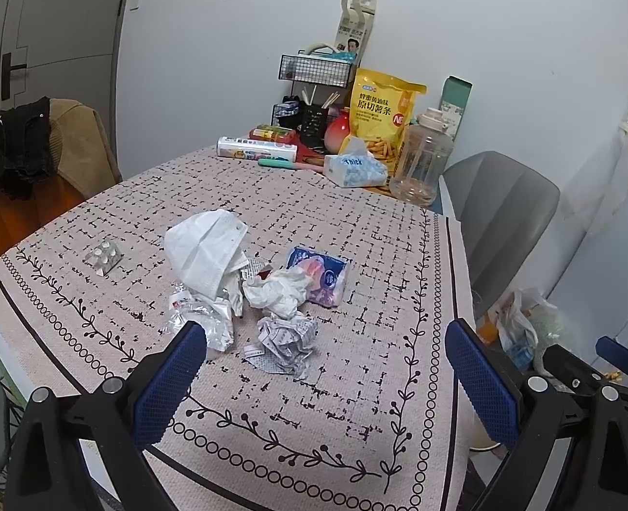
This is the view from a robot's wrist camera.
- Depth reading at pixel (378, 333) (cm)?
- 33.6 centimeters
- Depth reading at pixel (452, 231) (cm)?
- 60.2 centimeters
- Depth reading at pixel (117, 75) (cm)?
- 129.7 centimeters
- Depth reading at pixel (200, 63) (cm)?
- 112.8 centimeters
